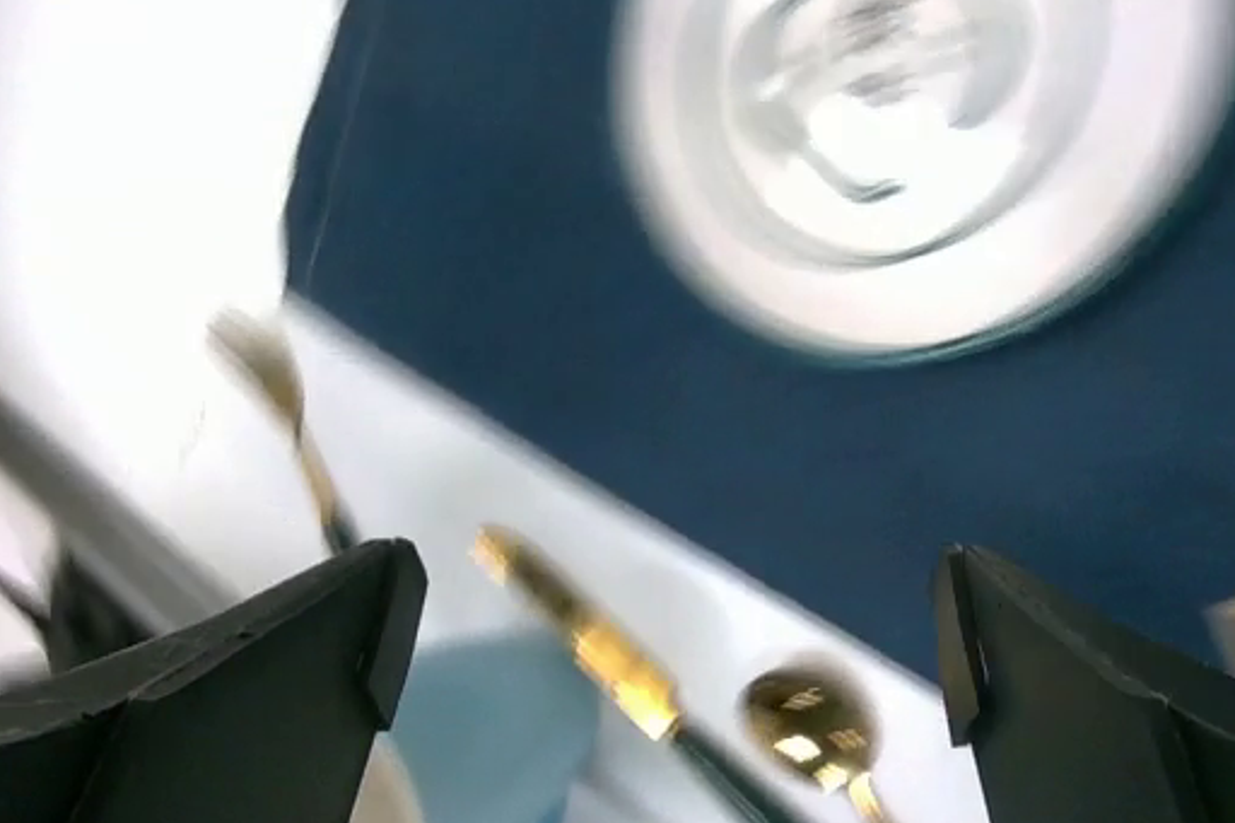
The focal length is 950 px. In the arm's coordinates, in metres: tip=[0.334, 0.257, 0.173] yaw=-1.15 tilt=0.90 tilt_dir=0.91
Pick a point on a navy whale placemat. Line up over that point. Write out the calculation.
Navy whale placemat: at (1231, 430)
Spot straight below the gripper: (962, 458)
Gap right in the picture ≈ 0.071 m
Gap up in the picture ≈ 0.011 m
Picture right, in the arm's axes = (cos(yaw), sin(yaw)) = (cos(-1.15), sin(-1.15)) = (0.408, -0.913)
Picture up, in the arm's axes = (-sin(yaw), cos(yaw)) = (0.913, 0.408)
Move = gap right · picture right + gap up · picture up = 0.071 · (0.408, -0.913) + 0.011 · (0.913, 0.408) = (0.039, -0.060) m
Target = tip + move = (0.334, 0.257) + (0.039, -0.060) = (0.373, 0.197) m
Length of the move = √(0.039² + (-0.060)²) = 0.072 m
Already lined up (within 0.02 m)? 0.072 ≥ 0.02, so no
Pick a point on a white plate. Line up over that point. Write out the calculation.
White plate: at (920, 92)
Spot straight below the gripper: (962, 458)
Gap right in the picture ≈ -0.013 m
Gap up in the picture ≈ 0.106 m
Picture right, in the arm's axes = (cos(yaw), sin(yaw)) = (cos(-1.15), sin(-1.15)) = (0.408, -0.913)
Picture up, in the arm's axes = (-sin(yaw), cos(yaw)) = (0.913, 0.408)
Move = gap right · picture right + gap up · picture up = -0.013 · (0.408, -0.913) + 0.106 · (0.913, 0.408) = (0.091, 0.055) m
Target = tip + move = (0.334, 0.257) + (0.091, 0.055) = (0.425, 0.312) m
Length of the move = √(0.091² + 0.055²) = 0.106 m
Already lined up (within 0.02 m)? 0.106 ≥ 0.02, so no
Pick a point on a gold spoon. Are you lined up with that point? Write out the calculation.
Gold spoon: at (809, 720)
Spot straight below the gripper: (962, 458)
Gap right in the picture ≈ -0.047 m
Gap up in the picture ≈ -0.090 m
Picture right, in the arm's axes = (cos(yaw), sin(yaw)) = (cos(-1.15), sin(-1.15)) = (0.408, -0.913)
Picture up, in the arm's axes = (-sin(yaw), cos(yaw)) = (0.913, 0.408)
Move = gap right · picture right + gap up · picture up = -0.047 · (0.408, -0.913) + (-0.090) · (0.913, 0.408) = (-0.101, 0.006) m
Target = tip + move = (0.334, 0.257) + (-0.101, 0.006) = (0.233, 0.263) m
Length of the move = √((-0.101)² + 0.006²) = 0.101 m
Lined up (within 0.02 m)? 0.101 ≥ 0.02, so no
